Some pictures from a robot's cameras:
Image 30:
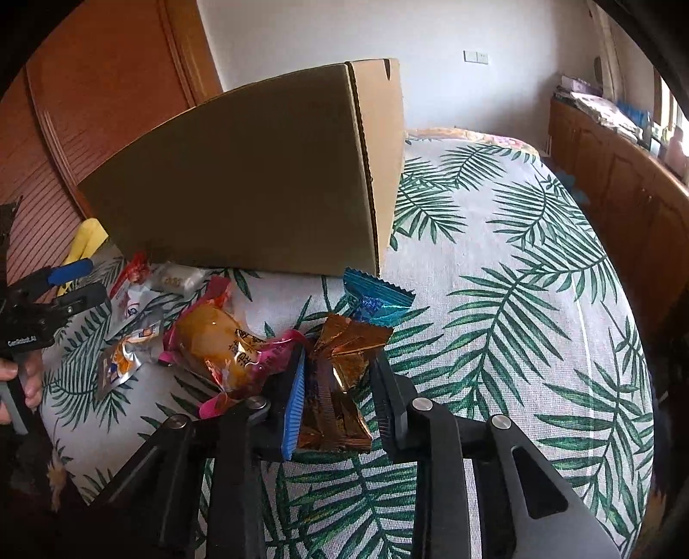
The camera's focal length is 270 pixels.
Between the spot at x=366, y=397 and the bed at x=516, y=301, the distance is 10.7 cm.
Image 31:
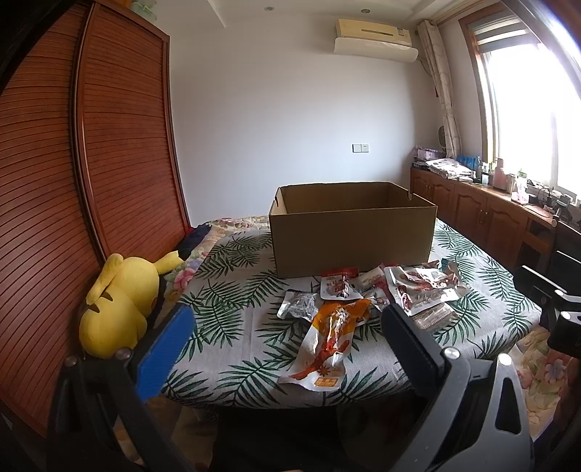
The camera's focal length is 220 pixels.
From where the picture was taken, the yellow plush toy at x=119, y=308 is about 47.7 cm away.
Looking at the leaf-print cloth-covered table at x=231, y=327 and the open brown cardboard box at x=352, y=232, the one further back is the open brown cardboard box.
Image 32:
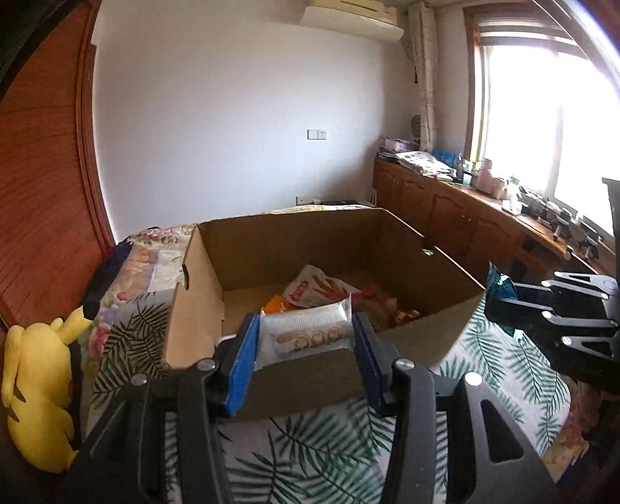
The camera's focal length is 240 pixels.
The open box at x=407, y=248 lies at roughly 34.0 cm from the camera.
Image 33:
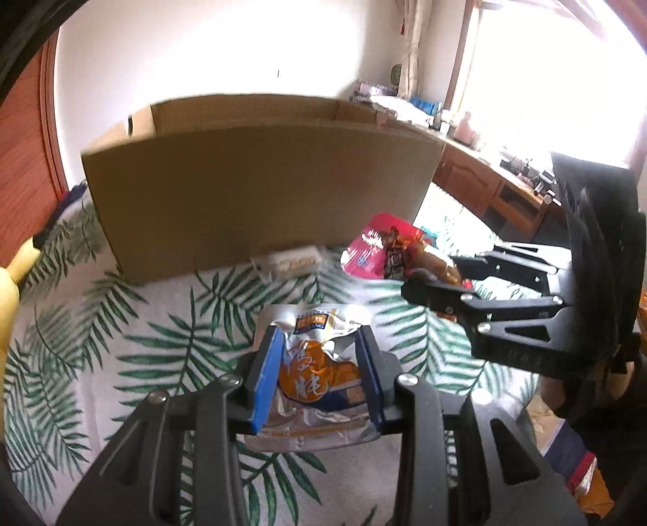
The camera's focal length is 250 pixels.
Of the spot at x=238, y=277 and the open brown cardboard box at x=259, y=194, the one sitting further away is the spot at x=238, y=277.
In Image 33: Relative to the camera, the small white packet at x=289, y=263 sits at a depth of 20.7 cm.
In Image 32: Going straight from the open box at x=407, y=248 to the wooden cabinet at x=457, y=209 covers 130.5 cm.
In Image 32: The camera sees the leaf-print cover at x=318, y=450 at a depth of 18.1 cm.
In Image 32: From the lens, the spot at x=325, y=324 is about 11.8 cm away.
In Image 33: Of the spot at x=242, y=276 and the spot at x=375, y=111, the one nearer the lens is the spot at x=242, y=276.
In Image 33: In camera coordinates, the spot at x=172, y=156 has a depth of 12.0 cm.
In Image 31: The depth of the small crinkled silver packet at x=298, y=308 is 30.8 cm.
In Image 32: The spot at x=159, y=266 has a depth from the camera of 84.1 cm.
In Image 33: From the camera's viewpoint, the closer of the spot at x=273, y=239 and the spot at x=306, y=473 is the spot at x=306, y=473.
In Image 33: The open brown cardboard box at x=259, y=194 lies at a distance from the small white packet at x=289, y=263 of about 6.4 cm.
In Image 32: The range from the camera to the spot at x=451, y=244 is 142.3 cm.
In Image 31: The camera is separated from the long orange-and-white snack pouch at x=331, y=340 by 24.7 cm.
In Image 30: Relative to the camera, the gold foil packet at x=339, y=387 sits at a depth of 10.1 cm.
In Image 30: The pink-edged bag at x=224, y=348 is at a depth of 11.5 cm.
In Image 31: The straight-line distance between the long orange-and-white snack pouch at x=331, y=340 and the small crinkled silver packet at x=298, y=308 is 7.6 cm.
